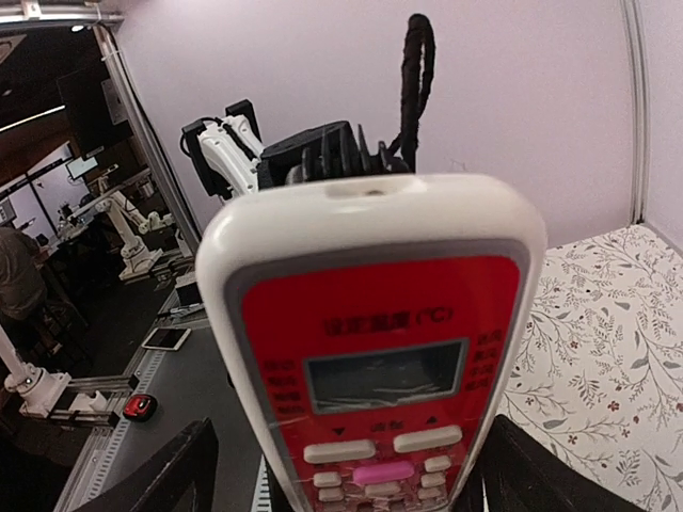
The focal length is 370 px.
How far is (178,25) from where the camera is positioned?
21.28 inches

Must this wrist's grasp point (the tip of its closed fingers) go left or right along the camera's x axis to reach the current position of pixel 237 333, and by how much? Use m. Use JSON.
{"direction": "left", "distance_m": 0.020}

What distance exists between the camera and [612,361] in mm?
424

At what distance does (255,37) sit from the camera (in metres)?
0.559

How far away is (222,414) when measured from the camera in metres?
0.581

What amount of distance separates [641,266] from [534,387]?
367mm

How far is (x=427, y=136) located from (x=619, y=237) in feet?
1.577

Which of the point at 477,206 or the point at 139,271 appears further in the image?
the point at 139,271

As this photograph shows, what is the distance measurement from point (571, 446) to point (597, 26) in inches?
29.13

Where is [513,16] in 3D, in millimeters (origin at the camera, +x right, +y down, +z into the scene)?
(310, -433, 515)

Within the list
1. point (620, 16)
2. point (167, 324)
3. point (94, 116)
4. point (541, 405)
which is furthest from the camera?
point (167, 324)

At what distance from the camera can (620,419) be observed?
34.6 cm

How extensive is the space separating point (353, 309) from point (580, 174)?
2.653 ft

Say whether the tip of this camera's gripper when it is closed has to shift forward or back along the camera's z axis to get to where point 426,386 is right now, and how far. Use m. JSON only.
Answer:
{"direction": "back", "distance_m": 0.023}

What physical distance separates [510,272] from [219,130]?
1.309 ft

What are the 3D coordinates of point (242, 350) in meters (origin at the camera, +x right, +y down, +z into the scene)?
(-0.018, 0.017, 0.063)

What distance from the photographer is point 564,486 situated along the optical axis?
53 mm

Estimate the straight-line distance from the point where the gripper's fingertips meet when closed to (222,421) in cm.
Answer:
57.1

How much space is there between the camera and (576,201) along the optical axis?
2.268 feet

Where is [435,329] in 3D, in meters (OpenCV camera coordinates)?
(0.017, 0.013, 0.064)

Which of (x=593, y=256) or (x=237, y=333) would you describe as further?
(x=593, y=256)

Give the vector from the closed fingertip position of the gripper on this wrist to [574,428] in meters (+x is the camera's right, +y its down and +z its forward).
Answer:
(0.298, 0.172, 0.276)

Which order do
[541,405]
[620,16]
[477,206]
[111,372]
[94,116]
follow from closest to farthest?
[477,206], [541,405], [620,16], [94,116], [111,372]

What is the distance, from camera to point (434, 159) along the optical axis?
66.8cm

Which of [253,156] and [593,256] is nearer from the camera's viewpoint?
[253,156]

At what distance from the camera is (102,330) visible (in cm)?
273.9

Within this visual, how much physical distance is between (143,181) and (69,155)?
376.2 cm
